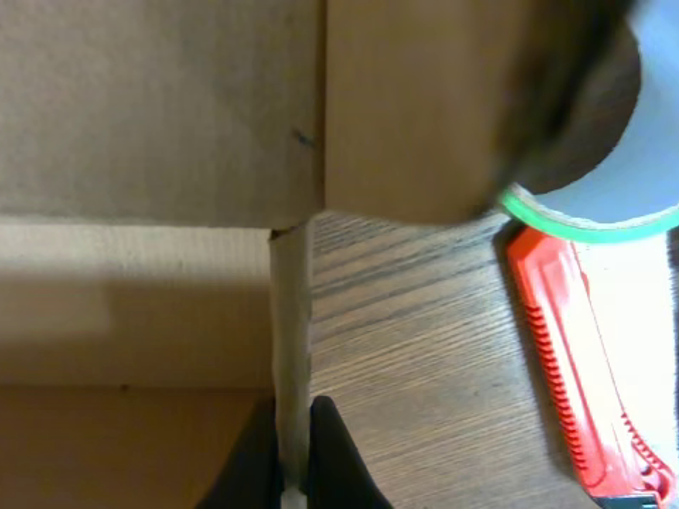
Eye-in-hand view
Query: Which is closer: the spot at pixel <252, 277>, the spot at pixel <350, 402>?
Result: spot at pixel <252, 277>
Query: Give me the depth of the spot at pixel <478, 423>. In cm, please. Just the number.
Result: 21.6
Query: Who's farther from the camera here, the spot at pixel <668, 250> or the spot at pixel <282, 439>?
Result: spot at pixel <668, 250>
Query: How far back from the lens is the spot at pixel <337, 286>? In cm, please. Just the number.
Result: 19.2
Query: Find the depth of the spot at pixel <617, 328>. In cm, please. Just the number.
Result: 20.8
